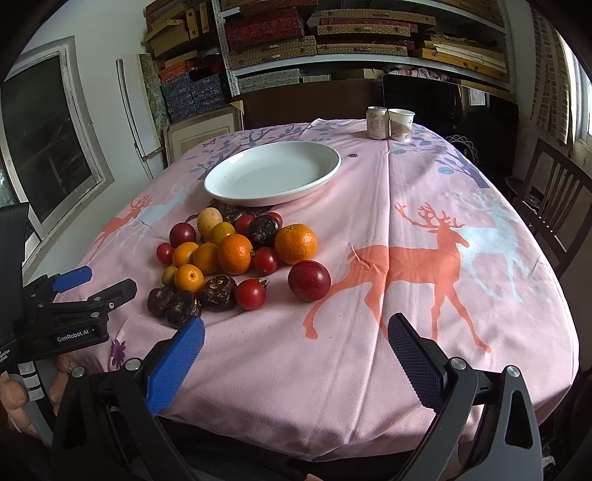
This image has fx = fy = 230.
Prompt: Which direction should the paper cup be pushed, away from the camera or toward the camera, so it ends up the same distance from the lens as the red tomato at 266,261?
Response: toward the camera

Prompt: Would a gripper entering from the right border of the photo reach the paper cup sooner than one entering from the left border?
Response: yes

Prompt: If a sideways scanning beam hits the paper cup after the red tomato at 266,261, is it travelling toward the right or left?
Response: right

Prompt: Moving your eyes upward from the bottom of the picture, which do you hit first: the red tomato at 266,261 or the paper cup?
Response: the red tomato

